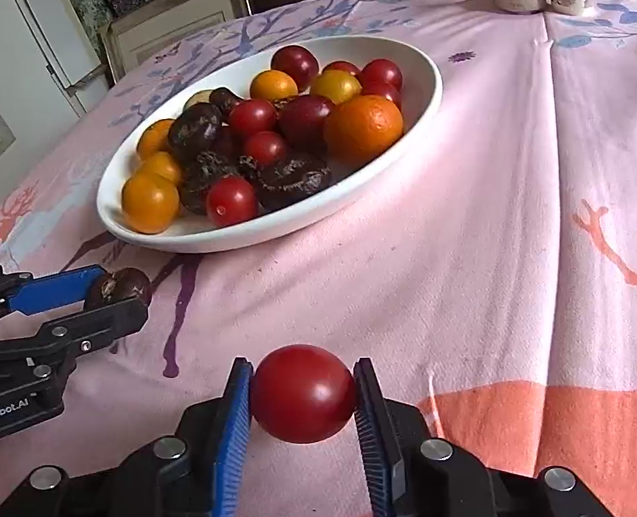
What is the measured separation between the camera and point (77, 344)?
0.497ft

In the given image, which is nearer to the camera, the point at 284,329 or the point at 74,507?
the point at 74,507

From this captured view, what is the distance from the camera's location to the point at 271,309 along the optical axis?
19.8 centimetres

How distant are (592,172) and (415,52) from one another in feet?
0.507

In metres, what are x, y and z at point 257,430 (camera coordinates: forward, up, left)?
(0.153, -0.067, 0.024)

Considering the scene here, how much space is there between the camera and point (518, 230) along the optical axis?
0.181 metres

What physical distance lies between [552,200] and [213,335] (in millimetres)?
181

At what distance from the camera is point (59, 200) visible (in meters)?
0.380

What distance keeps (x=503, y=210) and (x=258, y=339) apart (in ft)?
0.439

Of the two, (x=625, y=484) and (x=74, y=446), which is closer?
(x=625, y=484)

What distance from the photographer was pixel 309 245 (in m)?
0.219

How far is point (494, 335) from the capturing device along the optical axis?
5.94 inches

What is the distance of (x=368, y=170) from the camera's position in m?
0.191

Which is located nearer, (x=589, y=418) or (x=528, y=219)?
(x=589, y=418)

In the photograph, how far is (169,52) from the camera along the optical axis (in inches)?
27.16

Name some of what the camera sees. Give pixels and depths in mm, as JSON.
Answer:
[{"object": "red tomato", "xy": [303, 394], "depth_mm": 111}]

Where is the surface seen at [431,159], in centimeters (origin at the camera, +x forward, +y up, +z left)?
(23.8, 5.9, -6.8)

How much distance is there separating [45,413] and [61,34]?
1.668m
